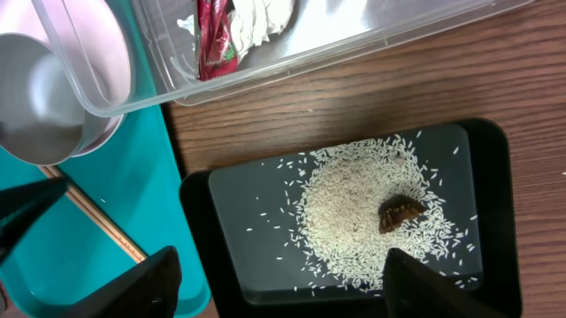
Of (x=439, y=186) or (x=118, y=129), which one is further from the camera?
(x=118, y=129)

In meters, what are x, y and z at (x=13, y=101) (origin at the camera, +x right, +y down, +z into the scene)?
(-0.279, -0.060, 0.297)

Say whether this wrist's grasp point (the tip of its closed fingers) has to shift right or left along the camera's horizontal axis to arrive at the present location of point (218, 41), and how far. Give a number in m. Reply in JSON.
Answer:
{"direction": "left", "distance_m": 0.049}

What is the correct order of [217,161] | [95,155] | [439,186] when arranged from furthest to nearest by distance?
1. [95,155]
2. [217,161]
3. [439,186]

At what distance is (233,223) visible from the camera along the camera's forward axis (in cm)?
31.2

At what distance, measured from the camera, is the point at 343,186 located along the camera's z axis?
0.889ft

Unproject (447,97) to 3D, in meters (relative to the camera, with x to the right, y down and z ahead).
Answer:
(0.143, -0.052, 0.244)

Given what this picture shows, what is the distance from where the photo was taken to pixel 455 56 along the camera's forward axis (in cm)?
23.5

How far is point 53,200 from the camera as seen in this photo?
227 millimetres

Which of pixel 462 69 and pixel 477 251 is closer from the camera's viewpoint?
pixel 462 69

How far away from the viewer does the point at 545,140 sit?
0.237m

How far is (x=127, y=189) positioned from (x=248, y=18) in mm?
236

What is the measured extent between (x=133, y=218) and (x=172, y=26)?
0.220 m

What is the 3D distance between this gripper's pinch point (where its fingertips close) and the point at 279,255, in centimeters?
22.7

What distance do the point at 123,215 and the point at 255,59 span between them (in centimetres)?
24.0

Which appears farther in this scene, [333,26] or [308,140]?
[308,140]

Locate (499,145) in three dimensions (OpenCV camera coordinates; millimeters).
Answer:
(163, -9, 212)

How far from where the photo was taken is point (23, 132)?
0.297 metres

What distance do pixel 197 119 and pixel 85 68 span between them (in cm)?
11.3

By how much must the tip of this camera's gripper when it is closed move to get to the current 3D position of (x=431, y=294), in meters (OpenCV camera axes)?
(0.035, -0.003, -0.029)

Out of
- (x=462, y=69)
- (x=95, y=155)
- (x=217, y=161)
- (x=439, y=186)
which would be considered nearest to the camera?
(x=462, y=69)

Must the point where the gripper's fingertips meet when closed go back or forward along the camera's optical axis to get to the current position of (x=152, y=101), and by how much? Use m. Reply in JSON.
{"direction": "forward", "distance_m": 0.087}

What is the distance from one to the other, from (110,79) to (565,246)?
45.2cm

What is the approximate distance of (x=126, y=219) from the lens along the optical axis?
1.114 feet

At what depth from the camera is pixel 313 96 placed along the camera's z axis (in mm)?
266

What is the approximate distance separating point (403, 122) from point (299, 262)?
0.583ft

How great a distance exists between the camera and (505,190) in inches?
8.52
